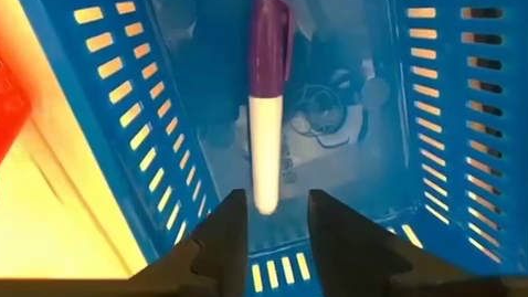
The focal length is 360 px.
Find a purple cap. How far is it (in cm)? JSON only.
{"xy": [272, 23], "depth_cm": 12.4}
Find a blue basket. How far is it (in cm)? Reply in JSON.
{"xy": [422, 88], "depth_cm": 13.2}
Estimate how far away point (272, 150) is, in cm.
14.1
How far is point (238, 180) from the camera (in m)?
0.156
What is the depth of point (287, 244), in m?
0.171
